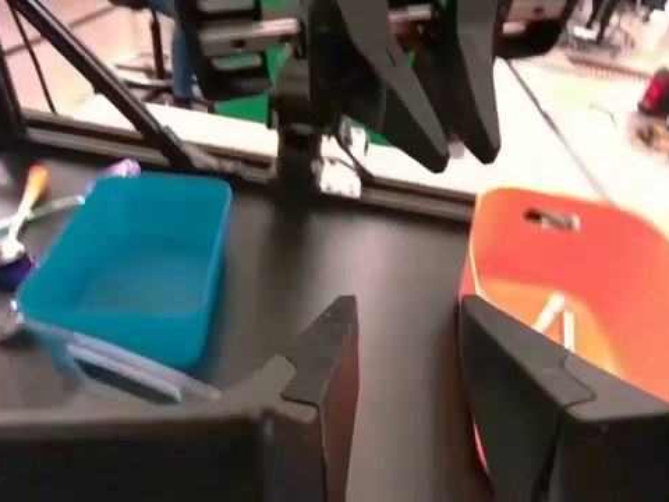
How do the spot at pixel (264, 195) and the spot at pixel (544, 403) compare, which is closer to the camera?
The spot at pixel (544, 403).
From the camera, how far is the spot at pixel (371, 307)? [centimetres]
About 45.9 cm.
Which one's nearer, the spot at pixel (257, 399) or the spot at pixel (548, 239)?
The spot at pixel (257, 399).
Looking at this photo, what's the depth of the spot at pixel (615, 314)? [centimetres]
About 45.2 cm.
